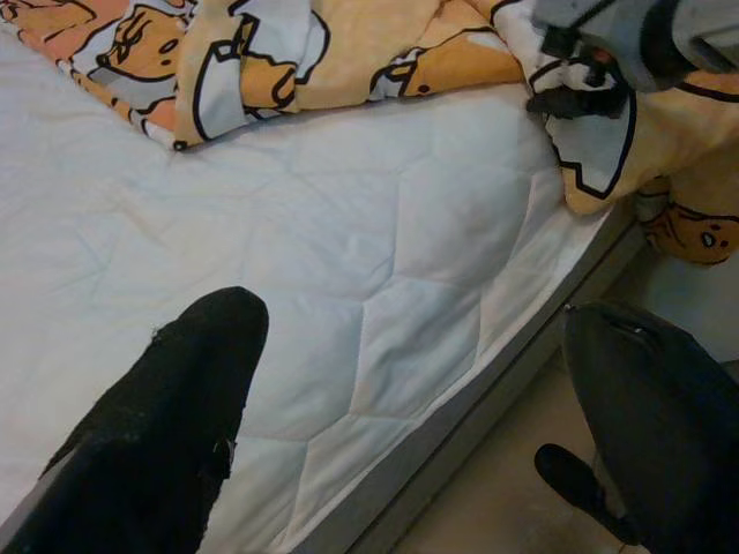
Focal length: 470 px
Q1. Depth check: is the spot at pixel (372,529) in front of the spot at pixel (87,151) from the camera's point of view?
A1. no

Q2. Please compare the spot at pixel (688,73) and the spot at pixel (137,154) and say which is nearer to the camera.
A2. the spot at pixel (688,73)

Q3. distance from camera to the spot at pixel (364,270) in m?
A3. 0.37 m

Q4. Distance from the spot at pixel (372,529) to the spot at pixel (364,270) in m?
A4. 0.35 m

